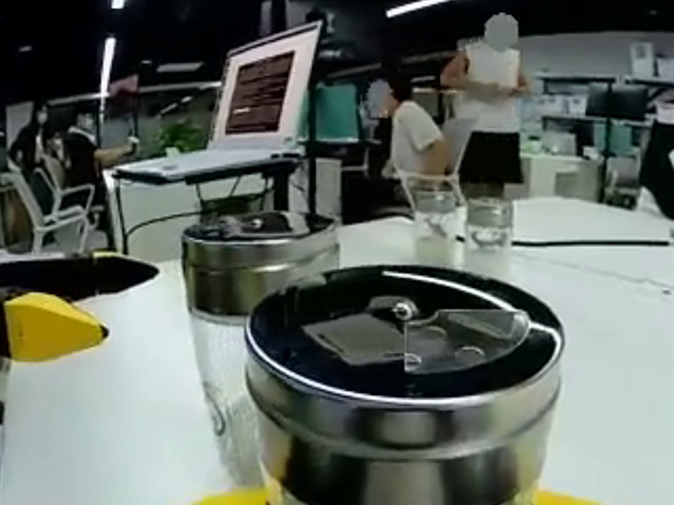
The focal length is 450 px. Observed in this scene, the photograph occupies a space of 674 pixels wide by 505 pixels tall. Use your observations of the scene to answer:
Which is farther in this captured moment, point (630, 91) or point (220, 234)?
point (630, 91)

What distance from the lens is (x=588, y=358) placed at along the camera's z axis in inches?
11.00

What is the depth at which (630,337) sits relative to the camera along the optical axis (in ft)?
0.996

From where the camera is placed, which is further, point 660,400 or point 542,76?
point 542,76

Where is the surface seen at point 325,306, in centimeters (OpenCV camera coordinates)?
(-0.2, 1.0, 8.5)

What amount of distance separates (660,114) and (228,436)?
537.9 centimetres

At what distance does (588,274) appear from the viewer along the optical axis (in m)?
0.467

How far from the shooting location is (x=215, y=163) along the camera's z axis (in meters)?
0.711

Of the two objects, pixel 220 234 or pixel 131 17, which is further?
pixel 131 17

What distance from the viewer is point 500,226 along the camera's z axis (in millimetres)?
390

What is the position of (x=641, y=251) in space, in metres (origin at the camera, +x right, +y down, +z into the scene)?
(0.449, -0.011, 0.551)

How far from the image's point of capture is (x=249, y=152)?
812 mm

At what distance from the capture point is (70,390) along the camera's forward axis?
26.5 centimetres

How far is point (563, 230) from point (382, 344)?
2.407ft

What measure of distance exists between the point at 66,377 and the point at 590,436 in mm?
353

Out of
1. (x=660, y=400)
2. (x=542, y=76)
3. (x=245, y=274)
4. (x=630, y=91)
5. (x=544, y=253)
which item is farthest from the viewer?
(x=542, y=76)

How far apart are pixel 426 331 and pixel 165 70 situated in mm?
5501

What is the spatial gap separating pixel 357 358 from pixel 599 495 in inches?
6.87

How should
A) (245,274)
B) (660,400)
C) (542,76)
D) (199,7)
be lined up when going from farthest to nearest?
1. (542,76)
2. (199,7)
3. (660,400)
4. (245,274)

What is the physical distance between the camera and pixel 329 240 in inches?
5.55

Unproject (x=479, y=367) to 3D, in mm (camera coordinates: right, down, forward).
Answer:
(20, 16, 58)

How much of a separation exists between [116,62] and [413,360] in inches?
219.17

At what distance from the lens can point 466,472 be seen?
5.5 cm
